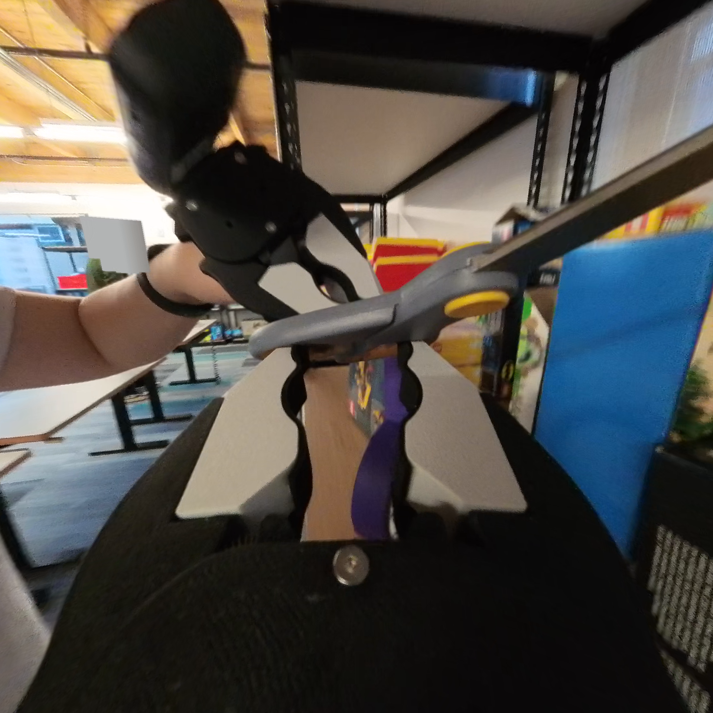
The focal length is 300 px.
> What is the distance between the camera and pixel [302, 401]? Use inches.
4.4 in
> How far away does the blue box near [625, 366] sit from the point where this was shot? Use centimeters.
14.7 cm
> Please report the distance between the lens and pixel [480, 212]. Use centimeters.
98.1 cm
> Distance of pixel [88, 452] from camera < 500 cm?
yes
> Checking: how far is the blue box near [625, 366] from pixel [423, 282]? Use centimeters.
12.6 cm
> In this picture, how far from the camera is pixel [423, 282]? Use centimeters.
9.5 cm
